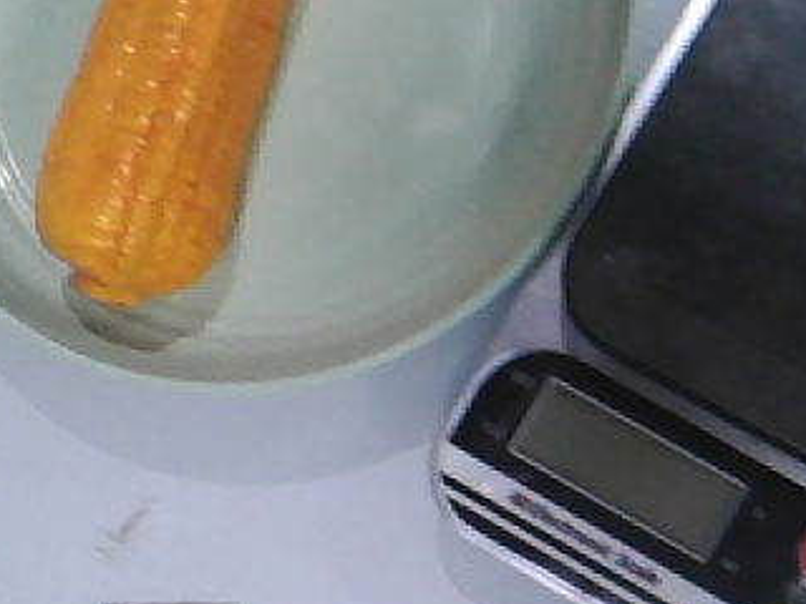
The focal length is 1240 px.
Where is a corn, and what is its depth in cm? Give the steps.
Pixel: (139, 190)
Edges: (100, 15), (275, 62)
Apparent size = sqrt((275 - 100)^2 + (62 - 15)^2) = 181 px
Actual size ≈ 4.3 cm
Depth = focal length * actual size / apparent size = 1240 * 4.3 / 181 = 29.5 cm
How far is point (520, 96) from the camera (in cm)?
31.8
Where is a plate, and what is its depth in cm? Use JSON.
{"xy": [442, 114], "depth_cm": 32.2}
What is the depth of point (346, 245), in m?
0.322
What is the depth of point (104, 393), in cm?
33.4
